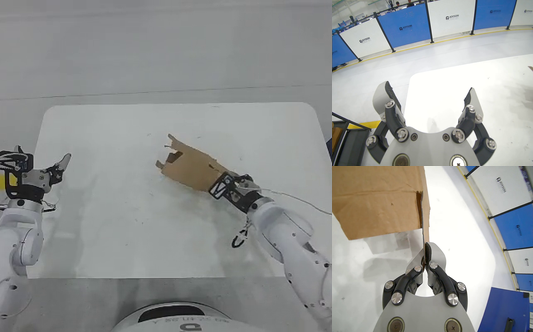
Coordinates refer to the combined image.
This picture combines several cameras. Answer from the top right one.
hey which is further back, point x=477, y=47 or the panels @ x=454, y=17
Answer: the panels @ x=454, y=17
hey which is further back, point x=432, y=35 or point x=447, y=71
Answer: point x=432, y=35
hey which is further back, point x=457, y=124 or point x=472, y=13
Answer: point x=472, y=13
